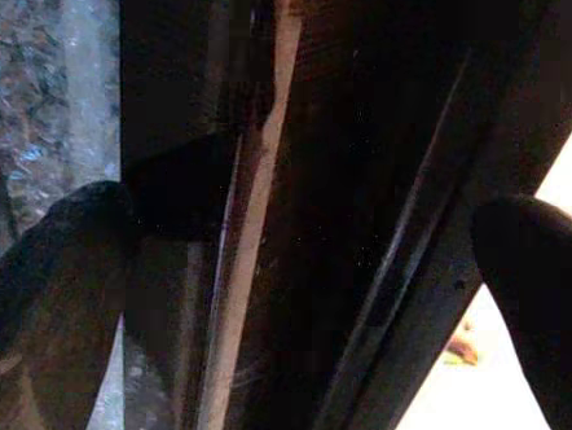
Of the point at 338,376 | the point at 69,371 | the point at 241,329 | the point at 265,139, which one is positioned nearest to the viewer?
the point at 69,371

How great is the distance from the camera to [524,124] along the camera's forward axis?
99mm

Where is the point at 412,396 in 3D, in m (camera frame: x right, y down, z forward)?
(0.035, 0.051, 0.152)

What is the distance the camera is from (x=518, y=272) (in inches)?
3.48

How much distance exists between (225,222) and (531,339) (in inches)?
2.14

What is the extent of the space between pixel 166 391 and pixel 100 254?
6.3cm

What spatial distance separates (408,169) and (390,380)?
0.224ft

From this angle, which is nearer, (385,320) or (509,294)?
(509,294)

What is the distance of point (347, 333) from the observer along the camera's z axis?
14.1cm

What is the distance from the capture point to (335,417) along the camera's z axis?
163 mm

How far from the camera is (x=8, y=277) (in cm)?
6.4

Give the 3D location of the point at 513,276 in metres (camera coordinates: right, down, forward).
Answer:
(0.038, 0.010, 0.090)

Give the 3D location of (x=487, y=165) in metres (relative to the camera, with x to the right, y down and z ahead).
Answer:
(0.040, -0.010, 0.104)

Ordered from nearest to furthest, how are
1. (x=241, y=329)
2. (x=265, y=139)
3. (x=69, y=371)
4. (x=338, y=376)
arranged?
(x=69, y=371) < (x=265, y=139) < (x=241, y=329) < (x=338, y=376)

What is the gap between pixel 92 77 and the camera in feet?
0.31

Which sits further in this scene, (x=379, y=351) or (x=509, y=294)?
(x=379, y=351)

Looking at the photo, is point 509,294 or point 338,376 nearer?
point 509,294

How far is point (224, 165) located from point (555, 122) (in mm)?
62

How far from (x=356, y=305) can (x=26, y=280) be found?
0.09 m

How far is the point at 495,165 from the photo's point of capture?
10.4 centimetres

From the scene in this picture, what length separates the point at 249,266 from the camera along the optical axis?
0.11 m

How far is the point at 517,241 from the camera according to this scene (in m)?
0.09

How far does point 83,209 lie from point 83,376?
1.01 inches
